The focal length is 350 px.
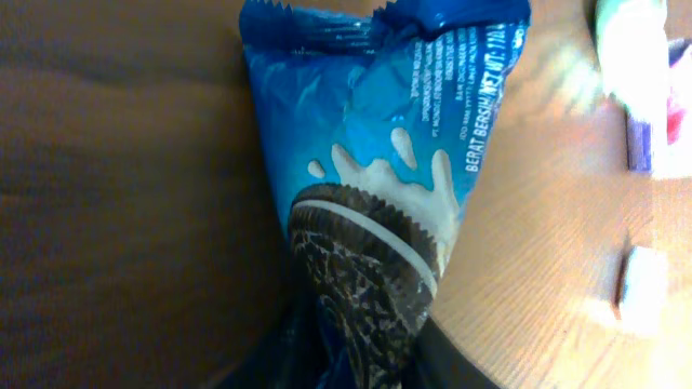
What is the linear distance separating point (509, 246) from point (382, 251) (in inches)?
6.22

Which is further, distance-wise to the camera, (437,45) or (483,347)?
(483,347)

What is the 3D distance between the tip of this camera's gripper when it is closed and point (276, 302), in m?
0.019

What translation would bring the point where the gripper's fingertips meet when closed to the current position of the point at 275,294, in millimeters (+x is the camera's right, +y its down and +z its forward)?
(-18, -7, 0)

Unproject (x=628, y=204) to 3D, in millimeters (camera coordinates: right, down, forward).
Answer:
(332, 14, 404)

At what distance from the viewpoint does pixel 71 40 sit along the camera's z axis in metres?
0.066

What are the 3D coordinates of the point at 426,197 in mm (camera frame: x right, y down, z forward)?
(14, 1, 59)

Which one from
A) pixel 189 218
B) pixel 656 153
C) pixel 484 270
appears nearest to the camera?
pixel 189 218

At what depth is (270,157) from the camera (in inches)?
2.77

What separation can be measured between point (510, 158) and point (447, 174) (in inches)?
6.04

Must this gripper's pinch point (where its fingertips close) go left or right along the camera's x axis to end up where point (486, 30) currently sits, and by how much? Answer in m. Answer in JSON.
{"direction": "right", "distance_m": 0.023}

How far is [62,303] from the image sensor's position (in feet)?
0.214

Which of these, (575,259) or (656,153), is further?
(656,153)

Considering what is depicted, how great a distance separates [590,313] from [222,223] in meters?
0.339

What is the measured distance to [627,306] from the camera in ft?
1.197

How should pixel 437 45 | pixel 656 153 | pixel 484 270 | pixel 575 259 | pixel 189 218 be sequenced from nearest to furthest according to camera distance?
pixel 437 45 → pixel 189 218 → pixel 484 270 → pixel 575 259 → pixel 656 153

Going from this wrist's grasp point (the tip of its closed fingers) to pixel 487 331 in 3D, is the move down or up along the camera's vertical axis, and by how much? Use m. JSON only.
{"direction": "down", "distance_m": 0.035}

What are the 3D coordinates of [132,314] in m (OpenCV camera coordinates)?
(-0.044, 0.025, 0.073)

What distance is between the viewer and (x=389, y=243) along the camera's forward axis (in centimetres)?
6.0

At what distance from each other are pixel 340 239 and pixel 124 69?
2.22 inches

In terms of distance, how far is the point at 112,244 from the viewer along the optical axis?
0.231 ft

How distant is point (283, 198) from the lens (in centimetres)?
6.8

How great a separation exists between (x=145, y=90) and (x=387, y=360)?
0.238ft

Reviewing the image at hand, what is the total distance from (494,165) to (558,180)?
0.098 metres

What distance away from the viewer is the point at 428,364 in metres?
0.060

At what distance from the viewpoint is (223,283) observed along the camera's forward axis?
8.5 cm

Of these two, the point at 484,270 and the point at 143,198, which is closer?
the point at 143,198
